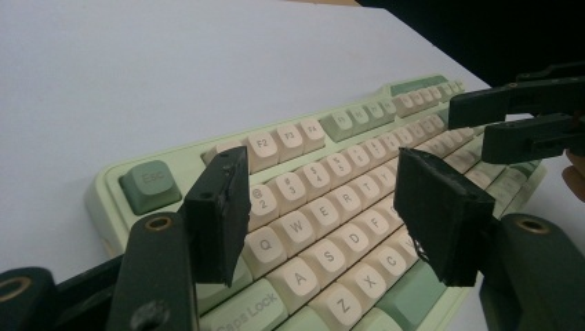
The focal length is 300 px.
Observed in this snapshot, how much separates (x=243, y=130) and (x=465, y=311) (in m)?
0.18

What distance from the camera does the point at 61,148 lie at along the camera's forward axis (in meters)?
0.16

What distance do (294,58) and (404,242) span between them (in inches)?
8.94

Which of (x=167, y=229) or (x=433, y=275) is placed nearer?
(x=167, y=229)

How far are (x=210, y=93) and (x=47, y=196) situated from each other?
12.6 cm

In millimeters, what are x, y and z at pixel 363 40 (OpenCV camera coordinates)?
(100, -176, 419)

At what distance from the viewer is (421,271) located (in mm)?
150

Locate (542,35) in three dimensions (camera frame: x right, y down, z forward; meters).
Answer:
(0.485, -0.254, 0.577)

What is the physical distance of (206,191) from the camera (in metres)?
0.07

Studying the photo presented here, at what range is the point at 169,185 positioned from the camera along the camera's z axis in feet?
0.40

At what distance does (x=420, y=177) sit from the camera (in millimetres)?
91

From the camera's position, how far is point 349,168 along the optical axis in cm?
17.4

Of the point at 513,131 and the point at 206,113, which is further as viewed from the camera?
the point at 206,113

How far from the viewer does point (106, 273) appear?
0.210ft

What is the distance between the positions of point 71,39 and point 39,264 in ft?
0.57

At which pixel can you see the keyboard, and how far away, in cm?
(304, 138), 17.6 cm

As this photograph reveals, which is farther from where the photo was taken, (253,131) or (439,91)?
(439,91)

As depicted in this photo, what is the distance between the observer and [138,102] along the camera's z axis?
19.8cm
